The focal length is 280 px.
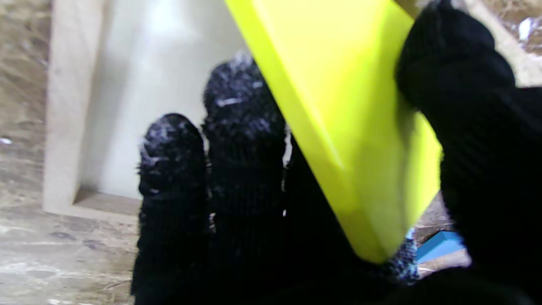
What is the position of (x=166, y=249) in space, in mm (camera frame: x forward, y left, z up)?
(89, 32, -30)

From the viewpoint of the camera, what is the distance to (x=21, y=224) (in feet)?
0.54

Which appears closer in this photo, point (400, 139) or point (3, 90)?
point (400, 139)

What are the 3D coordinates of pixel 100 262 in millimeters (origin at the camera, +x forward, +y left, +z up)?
(208, 122, -80)

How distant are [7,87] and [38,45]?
0.02 metres

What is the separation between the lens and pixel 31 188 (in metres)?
0.14

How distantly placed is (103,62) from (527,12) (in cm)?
14.4

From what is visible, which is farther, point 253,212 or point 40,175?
point 40,175

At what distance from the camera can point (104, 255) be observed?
20.1 centimetres

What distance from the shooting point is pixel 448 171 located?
6.0cm

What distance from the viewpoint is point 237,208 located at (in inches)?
3.32

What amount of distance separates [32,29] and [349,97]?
0.318ft

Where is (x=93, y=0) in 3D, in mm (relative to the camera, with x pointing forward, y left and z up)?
(74, 46, 39)

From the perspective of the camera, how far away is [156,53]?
3.65 inches

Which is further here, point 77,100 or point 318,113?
point 77,100

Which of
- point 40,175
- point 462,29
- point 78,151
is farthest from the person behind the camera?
point 40,175

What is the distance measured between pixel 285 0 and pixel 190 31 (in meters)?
0.04

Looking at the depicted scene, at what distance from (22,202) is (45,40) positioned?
10.3 cm

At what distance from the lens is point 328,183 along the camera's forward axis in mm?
69

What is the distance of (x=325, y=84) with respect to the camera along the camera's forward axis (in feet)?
0.23

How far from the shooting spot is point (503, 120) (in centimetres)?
5.1

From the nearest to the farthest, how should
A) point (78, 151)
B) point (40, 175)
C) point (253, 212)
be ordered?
point (253, 212) < point (78, 151) < point (40, 175)

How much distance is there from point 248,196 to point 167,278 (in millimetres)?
34
